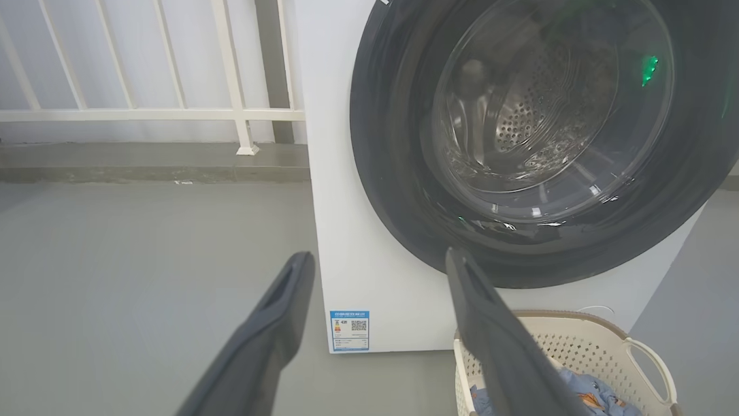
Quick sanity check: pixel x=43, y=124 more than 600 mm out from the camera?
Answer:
Yes.
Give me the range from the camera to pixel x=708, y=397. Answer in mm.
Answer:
525
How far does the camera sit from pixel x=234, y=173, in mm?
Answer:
1118
